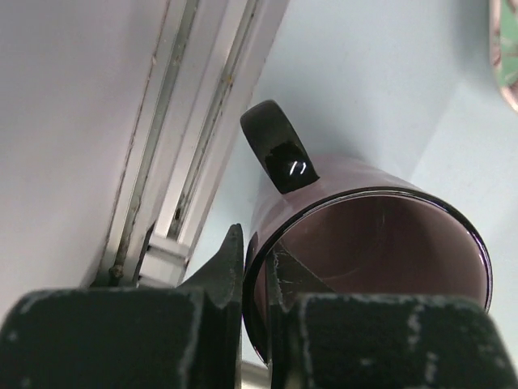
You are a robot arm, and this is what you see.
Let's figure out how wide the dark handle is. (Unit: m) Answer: 0.015 m
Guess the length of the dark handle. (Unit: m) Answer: 0.033 m
